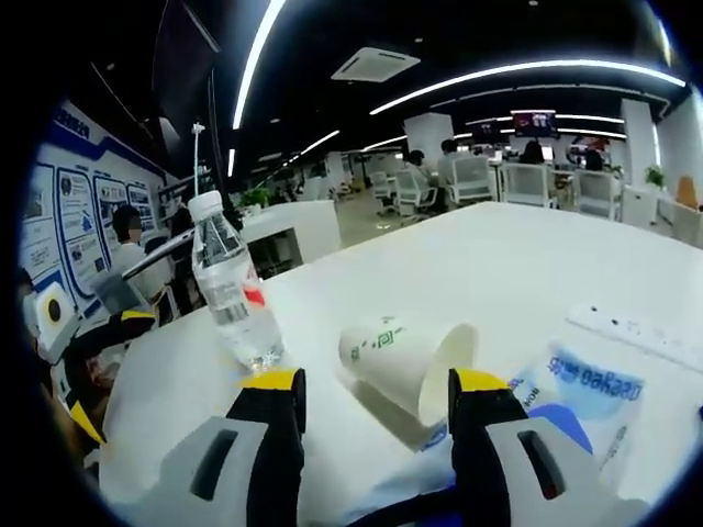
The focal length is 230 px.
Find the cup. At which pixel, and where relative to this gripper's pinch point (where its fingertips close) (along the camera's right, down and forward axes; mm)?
[402,350], offset (3, -9, -4)

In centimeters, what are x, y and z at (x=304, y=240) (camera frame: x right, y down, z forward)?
(-59.3, -22.2, 186.5)

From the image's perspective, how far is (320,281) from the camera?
38.8cm

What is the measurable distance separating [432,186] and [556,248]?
340.3cm

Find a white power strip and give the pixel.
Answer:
(643,328)

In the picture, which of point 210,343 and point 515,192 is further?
point 515,192

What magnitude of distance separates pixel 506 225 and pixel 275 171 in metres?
5.32

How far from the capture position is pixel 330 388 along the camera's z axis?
0.591 ft

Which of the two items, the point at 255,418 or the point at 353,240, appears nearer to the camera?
the point at 255,418

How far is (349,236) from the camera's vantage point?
3.43m

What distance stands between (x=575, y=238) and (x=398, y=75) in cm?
419.1

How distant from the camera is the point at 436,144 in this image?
4539mm

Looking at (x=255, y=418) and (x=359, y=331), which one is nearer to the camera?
(x=255, y=418)

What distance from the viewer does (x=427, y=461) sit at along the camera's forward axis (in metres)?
0.09

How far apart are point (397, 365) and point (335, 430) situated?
0.08 m

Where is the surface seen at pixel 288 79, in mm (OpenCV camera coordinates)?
(-1377, -2947, 2557)

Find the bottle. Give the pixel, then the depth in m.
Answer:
[232, 292], 0.163 m

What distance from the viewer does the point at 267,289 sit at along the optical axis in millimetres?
396

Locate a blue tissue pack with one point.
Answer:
(582,379)

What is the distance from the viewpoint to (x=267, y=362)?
0.20 meters

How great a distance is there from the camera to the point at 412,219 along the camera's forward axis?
3.87m
